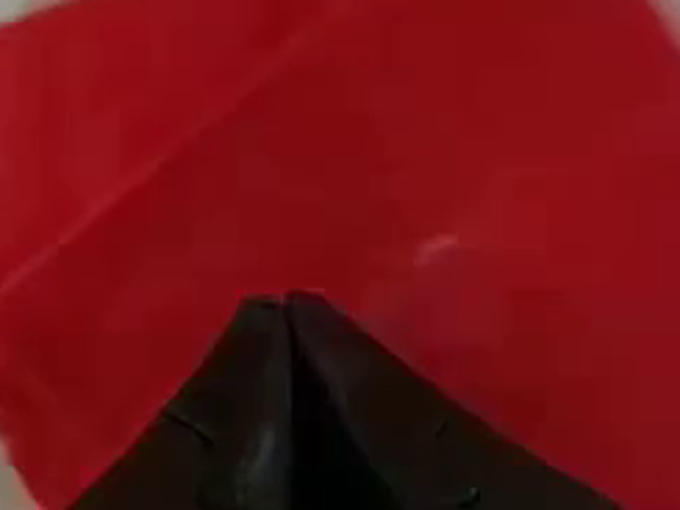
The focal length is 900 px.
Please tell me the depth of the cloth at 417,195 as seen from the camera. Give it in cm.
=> 11.5 cm
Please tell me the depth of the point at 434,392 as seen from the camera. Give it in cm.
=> 8.2 cm
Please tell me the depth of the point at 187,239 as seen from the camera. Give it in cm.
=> 11.3 cm
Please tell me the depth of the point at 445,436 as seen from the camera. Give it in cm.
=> 7.4 cm
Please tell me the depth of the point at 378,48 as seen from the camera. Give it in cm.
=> 11.5 cm
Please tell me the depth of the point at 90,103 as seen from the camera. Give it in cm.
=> 11.3 cm
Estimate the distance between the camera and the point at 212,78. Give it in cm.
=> 11.4 cm
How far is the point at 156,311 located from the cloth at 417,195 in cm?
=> 3.6 cm
